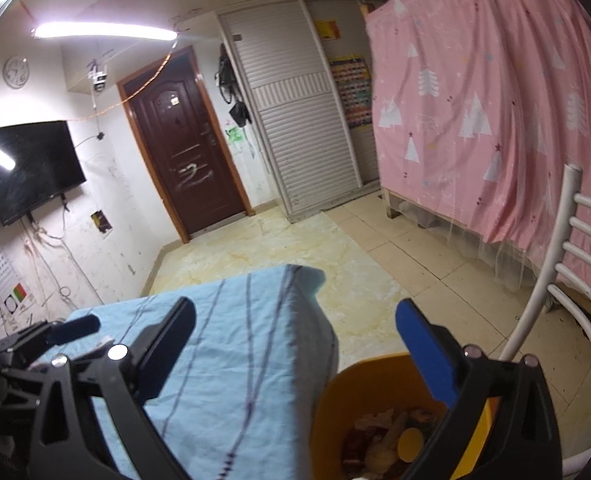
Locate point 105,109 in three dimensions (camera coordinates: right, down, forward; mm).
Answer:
(-2013, -1366, 1711)

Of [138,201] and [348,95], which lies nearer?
[348,95]

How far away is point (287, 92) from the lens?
1705 mm

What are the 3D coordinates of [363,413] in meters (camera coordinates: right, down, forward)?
(0.124, 0.316, 0.351)

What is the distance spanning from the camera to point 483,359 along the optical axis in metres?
0.058

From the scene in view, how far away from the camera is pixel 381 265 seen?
137.3cm

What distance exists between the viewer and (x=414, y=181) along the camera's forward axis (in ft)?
4.259

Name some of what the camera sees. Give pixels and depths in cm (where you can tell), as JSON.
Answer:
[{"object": "slatted wardrobe", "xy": [303, 124], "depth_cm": 185.1}, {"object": "pink curtain", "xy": [490, 104]}, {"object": "TV", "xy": [29, 171]}, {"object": "brown door", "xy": [188, 143], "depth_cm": 225.4}, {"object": "yellow trash bin", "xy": [331, 405], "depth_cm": 26.9}, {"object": "white metal chair", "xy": [554, 255]}]

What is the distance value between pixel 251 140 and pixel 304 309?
221.8 centimetres

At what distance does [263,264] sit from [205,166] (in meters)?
1.351

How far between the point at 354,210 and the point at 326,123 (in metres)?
0.784

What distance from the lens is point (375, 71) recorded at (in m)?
1.264

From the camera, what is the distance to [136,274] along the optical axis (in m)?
1.837

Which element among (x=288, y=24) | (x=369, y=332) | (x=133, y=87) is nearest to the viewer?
(x=369, y=332)

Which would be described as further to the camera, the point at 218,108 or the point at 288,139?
the point at 218,108

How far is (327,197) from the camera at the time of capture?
7.176 feet

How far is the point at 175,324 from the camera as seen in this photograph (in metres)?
0.084

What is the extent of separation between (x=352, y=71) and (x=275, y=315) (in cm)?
225.8
